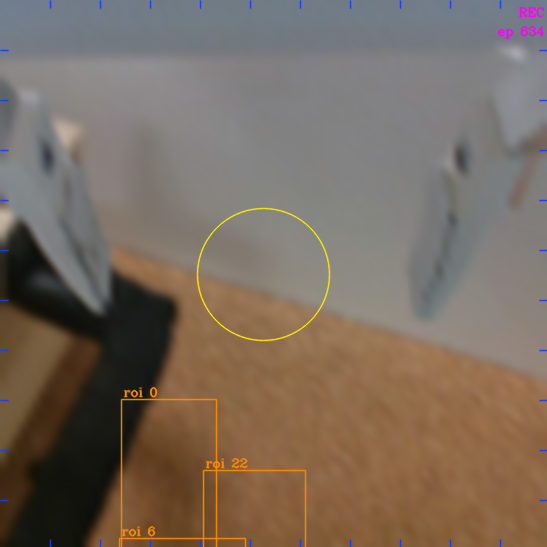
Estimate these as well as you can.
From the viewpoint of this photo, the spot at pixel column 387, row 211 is 448 mm away.
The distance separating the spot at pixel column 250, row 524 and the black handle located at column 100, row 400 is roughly 184 mm.
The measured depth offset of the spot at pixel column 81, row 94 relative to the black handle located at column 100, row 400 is 172 mm.
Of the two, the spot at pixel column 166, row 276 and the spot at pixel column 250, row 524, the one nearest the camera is the spot at pixel column 250, row 524.
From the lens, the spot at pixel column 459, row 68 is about 375 mm away.
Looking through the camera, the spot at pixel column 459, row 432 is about 484 mm away.
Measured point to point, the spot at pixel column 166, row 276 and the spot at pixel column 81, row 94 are 145 mm apart.
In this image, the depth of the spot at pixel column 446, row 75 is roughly 379 mm.
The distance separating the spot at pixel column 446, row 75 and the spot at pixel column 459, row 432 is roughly 248 mm.
